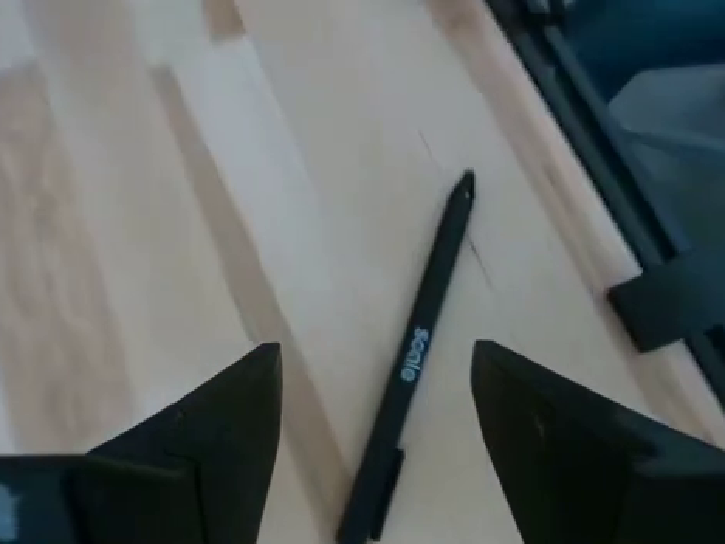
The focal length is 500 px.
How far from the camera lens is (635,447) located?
64 millimetres

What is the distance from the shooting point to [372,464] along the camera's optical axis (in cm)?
16.8

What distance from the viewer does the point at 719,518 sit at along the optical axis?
1.90 inches

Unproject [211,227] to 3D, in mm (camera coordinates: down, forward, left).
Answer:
(-17, 191, 58)

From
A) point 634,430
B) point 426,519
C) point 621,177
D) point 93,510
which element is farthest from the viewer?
point 621,177

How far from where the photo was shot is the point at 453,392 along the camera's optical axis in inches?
7.00

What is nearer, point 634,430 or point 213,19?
point 634,430

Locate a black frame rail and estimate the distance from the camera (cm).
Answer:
(614, 182), 19.9 cm

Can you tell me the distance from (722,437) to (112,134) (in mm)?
254

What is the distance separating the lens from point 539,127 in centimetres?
20.4

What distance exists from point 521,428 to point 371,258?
4.40 inches

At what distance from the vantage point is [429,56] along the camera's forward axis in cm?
21.1

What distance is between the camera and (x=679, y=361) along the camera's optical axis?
182 millimetres

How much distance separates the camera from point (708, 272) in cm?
18.1

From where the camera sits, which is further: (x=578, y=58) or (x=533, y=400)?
(x=578, y=58)

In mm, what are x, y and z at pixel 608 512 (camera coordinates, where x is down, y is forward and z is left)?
(30, 64, -31)

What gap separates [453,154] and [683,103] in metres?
0.10

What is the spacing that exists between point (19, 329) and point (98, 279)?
0.111 ft
